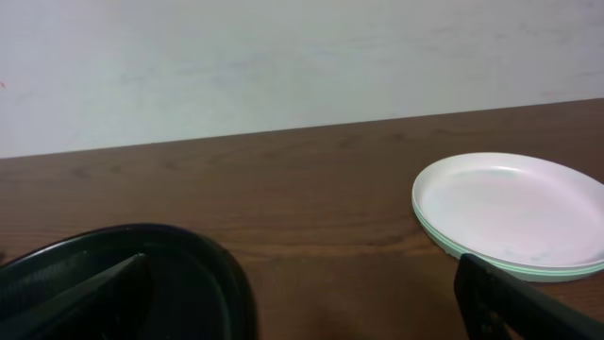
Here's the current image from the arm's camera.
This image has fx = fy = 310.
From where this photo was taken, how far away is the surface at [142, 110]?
642 mm.
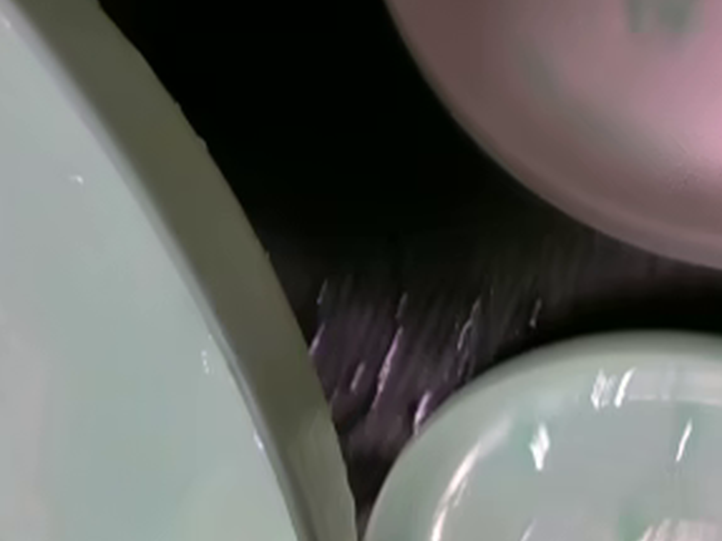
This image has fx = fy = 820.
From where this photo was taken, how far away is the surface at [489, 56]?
211 mm.
